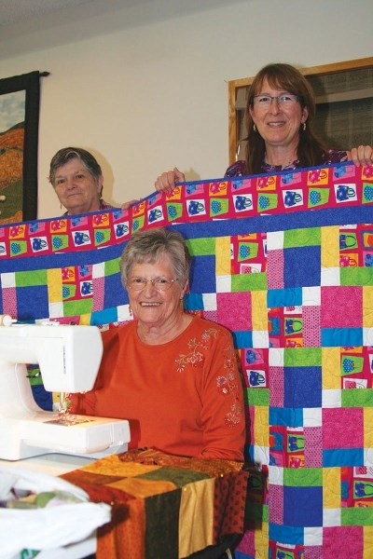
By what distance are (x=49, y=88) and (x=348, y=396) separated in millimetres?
3265

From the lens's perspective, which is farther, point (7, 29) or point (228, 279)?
point (7, 29)

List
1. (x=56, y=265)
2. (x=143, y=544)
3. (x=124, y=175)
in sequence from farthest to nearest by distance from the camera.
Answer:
(x=124, y=175)
(x=56, y=265)
(x=143, y=544)

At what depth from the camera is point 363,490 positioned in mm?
1878

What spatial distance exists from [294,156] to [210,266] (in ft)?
1.77

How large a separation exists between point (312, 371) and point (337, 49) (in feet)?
6.96

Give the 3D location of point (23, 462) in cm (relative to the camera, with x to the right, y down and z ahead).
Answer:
(-39, 43, 149)

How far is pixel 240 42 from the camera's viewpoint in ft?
11.9

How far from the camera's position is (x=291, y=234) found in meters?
2.00

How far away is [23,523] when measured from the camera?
36.6 inches

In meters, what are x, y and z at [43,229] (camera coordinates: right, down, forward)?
(-0.56, -0.20, 2.47)

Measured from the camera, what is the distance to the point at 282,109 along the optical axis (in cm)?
221

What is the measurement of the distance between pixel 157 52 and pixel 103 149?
0.70 m

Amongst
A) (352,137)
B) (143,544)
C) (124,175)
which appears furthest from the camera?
(124,175)

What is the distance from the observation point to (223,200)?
2.11 metres

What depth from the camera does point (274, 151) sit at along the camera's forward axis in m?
2.30

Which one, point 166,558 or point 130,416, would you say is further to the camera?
point 130,416

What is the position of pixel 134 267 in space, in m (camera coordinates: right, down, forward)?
(-0.16, -0.04, 1.95)

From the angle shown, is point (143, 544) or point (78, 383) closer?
point (143, 544)

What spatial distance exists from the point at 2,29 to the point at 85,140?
42.6 inches

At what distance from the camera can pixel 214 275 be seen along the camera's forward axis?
6.95 ft

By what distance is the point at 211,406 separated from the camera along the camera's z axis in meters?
1.79

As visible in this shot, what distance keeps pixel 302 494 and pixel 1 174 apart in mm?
3322
